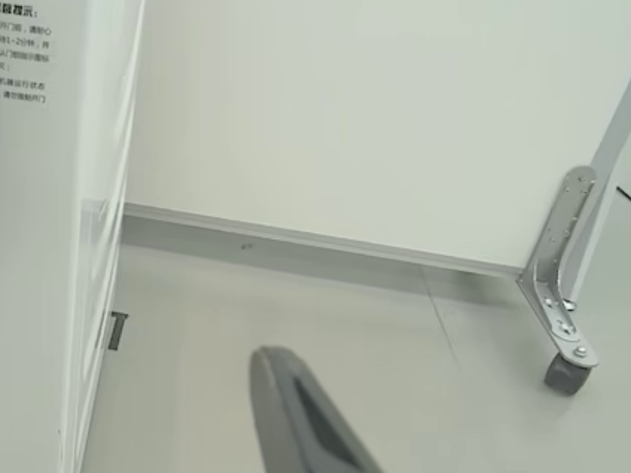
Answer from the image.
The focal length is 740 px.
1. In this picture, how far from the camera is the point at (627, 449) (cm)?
around 94.1 cm
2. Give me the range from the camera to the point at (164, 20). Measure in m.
around 0.874 m
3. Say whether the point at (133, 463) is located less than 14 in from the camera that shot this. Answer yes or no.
no
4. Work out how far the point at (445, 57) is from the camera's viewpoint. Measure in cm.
around 94.5 cm
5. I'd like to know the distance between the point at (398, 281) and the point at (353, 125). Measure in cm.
around 27.3 cm
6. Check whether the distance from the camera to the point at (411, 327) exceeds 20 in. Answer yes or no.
yes
